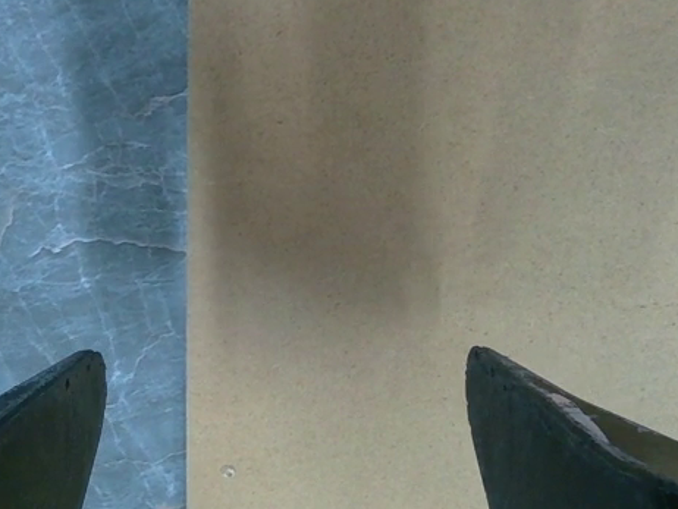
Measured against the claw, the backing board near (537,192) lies right.
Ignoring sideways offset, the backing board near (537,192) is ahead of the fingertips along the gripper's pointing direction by 3 centimetres.
